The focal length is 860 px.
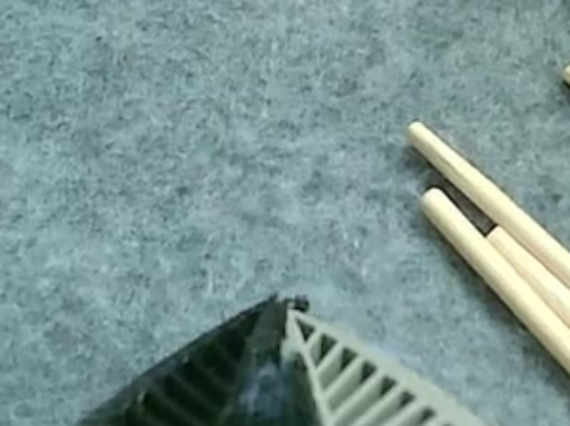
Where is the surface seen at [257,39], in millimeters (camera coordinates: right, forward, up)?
(-6, 188, 38)

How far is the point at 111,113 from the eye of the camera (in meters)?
0.186

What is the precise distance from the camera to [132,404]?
0.351 ft

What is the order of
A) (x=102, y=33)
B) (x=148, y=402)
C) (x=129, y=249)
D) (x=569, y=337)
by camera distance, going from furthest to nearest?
(x=102, y=33) → (x=129, y=249) → (x=569, y=337) → (x=148, y=402)

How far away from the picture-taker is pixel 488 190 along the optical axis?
0.165 metres

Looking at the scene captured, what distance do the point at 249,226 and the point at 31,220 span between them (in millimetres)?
44

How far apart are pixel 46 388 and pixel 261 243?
0.048 m

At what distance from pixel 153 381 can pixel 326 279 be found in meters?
0.059

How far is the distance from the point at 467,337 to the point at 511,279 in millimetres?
13

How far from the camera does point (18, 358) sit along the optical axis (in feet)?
0.548

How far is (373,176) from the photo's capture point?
0.567 ft

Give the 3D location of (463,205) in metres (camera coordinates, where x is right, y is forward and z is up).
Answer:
(0.035, 0.168, 0.001)

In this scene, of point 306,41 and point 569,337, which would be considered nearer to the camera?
point 569,337

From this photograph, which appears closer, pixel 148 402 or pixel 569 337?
pixel 148 402

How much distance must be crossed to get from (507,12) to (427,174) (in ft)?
0.138

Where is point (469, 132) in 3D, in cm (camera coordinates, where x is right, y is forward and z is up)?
(3.8, 17.4, 1.6)

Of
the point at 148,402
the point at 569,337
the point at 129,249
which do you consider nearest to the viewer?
the point at 148,402

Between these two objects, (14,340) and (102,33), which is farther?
(102,33)

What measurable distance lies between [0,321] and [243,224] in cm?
5.0

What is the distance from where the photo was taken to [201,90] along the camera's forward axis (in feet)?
0.608

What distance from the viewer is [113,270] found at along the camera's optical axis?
0.563 ft

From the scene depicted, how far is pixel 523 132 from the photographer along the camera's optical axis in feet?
0.565

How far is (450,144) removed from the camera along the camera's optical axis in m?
0.174
